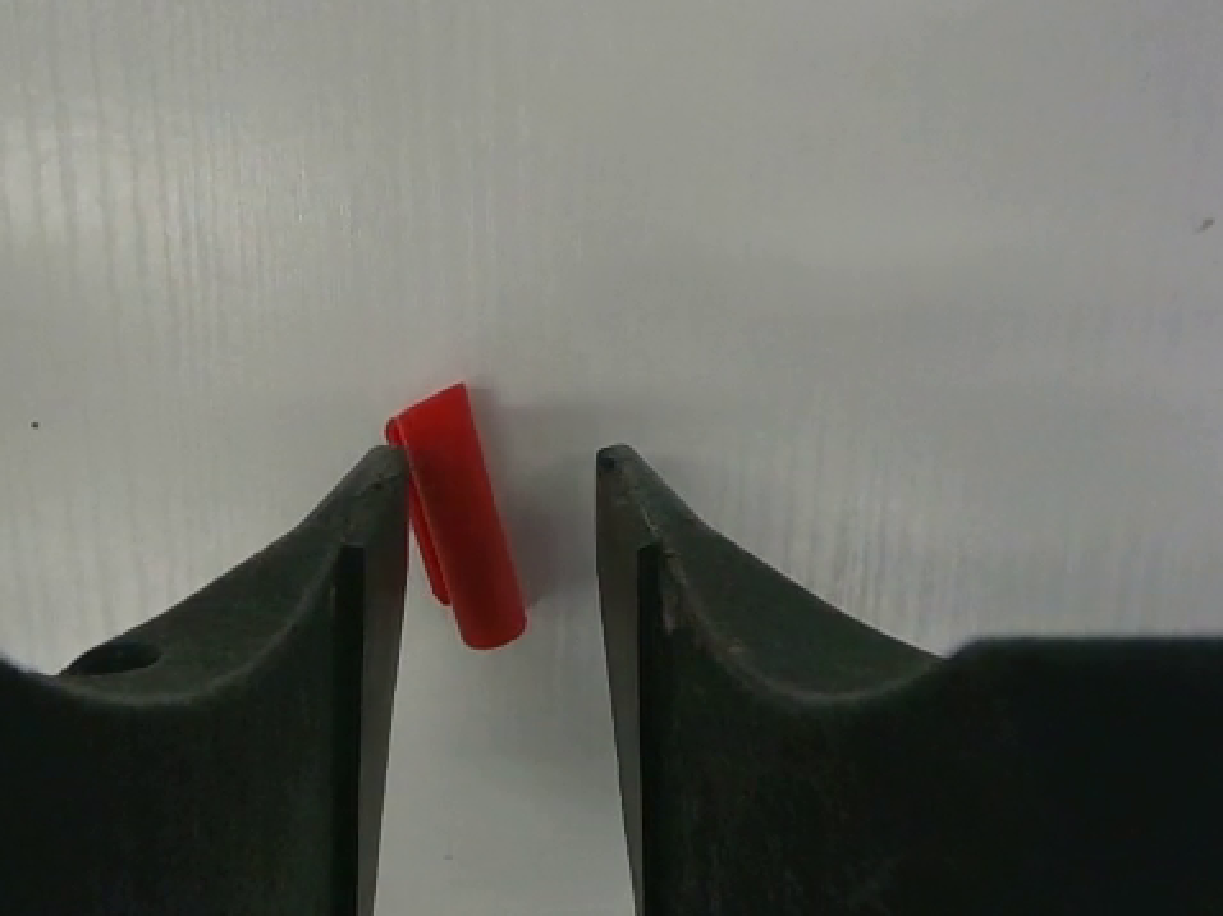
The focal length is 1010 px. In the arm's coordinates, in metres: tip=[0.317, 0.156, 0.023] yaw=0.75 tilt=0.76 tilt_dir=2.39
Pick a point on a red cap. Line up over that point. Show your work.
Red cap: at (454, 515)
Going straight down, the gripper lands at: (505, 452)
Offset right in the image: about -0.007 m
Offset up in the image: about -0.009 m
Image right, in the arm's axes = (cos(yaw), sin(yaw)) = (cos(0.75), sin(0.75)) = (0.732, 0.682)
Image up, in the arm's axes = (-sin(yaw), cos(yaw)) = (-0.682, 0.732)
Move = offset right * image right + offset up * image up = -0.007 * (0.732, 0.682) + (-0.009) * (-0.682, 0.732) = (0.001, -0.011) m
New position = tip + move = (0.317, 0.156) + (0.001, -0.011) = (0.318, 0.145) m
Length of the move = sqrt(0.001^2 + (-0.011)^2) = 0.011 m
Already lined up (within 0.02 m)? 0.011 < 0.02, so yes
